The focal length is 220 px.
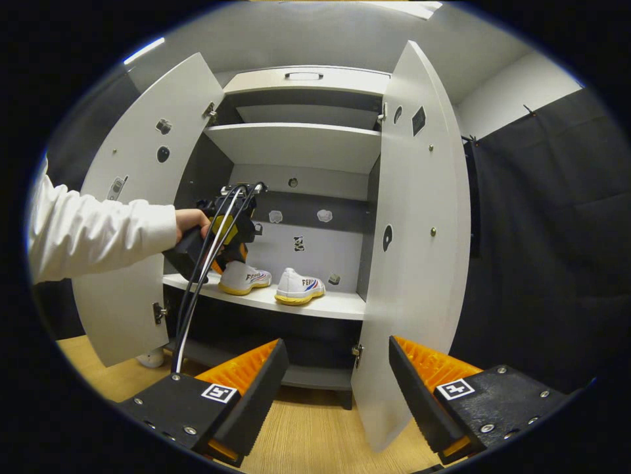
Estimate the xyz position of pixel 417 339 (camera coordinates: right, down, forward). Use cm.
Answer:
(8.4, 9.9, 14.3)

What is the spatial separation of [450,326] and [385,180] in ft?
1.002

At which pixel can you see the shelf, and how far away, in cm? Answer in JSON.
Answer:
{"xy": [334, 304], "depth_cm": 44.1}

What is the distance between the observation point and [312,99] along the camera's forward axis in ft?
1.606

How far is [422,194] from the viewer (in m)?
0.186

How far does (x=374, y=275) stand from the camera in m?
0.335

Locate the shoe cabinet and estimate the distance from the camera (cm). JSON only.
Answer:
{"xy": [301, 141], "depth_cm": 50.7}

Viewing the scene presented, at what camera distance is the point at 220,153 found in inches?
22.68

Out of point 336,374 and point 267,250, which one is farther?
point 267,250

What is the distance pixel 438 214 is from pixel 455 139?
0.254 ft

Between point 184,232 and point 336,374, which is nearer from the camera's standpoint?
point 184,232

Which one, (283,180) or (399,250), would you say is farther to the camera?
(283,180)

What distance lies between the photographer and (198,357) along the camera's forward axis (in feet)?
1.364

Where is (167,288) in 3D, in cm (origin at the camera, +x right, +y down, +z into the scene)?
(-37.7, 13.9, 41.6)

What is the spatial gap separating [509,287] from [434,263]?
2.588 feet

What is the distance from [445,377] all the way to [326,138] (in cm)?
54.6

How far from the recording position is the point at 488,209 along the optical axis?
71.9cm

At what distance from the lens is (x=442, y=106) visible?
0.447ft

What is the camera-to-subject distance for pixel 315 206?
0.676 meters
